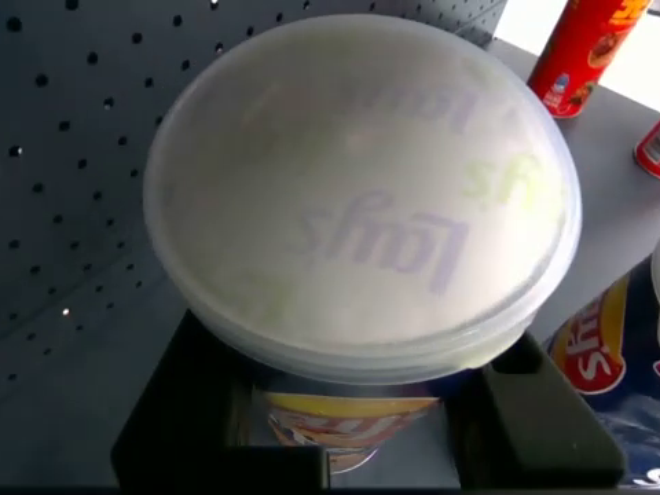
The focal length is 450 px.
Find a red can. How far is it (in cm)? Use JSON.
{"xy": [596, 22], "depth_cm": 40.4}
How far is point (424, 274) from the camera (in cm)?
6.3
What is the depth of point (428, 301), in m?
0.063
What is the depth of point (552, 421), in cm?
7.0
